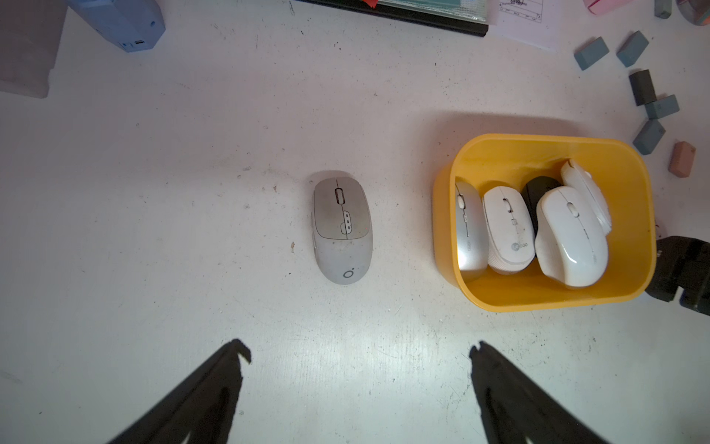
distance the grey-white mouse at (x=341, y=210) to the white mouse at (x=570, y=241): 24 centimetres
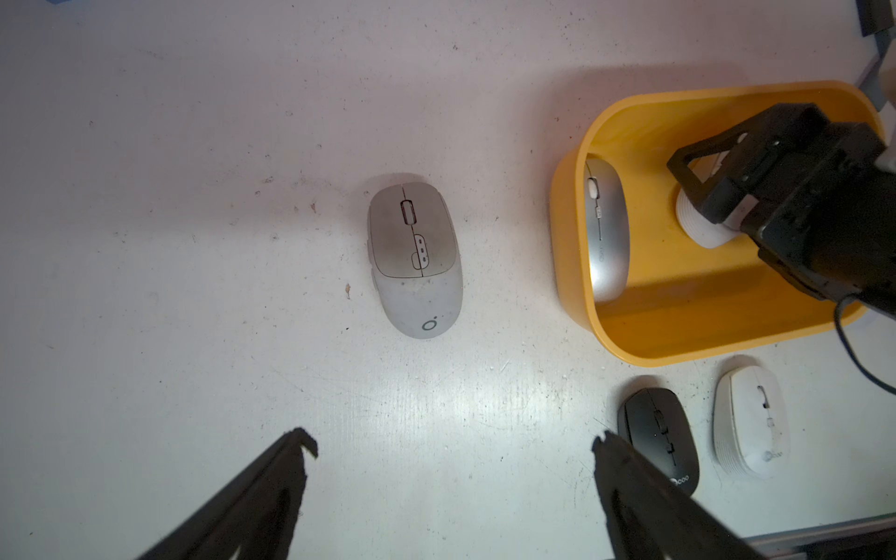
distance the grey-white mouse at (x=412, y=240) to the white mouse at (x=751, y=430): 33 centimetres
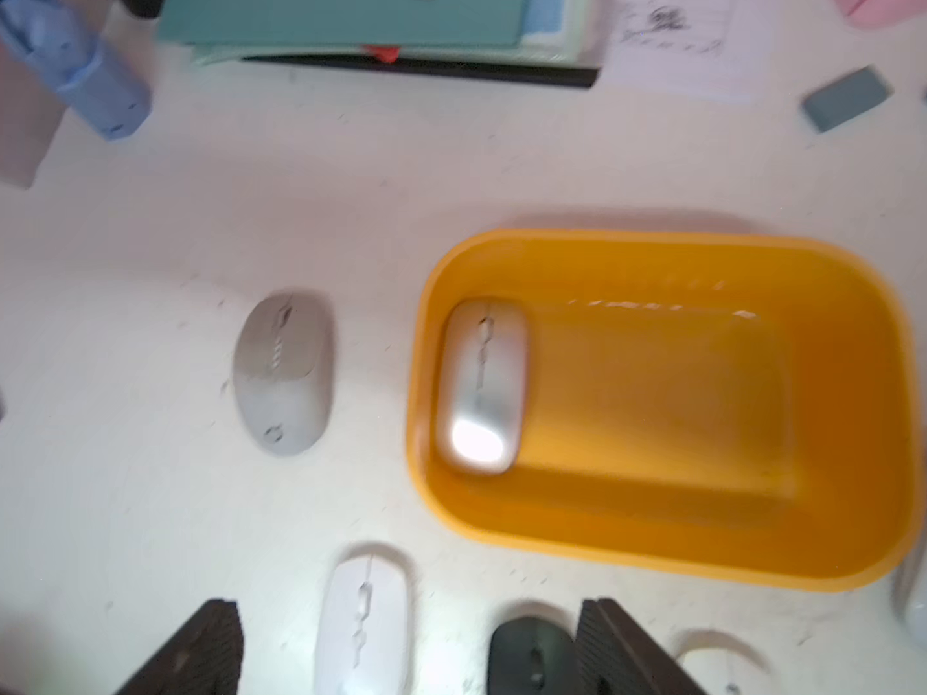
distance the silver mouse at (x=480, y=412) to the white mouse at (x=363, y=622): 14 centimetres
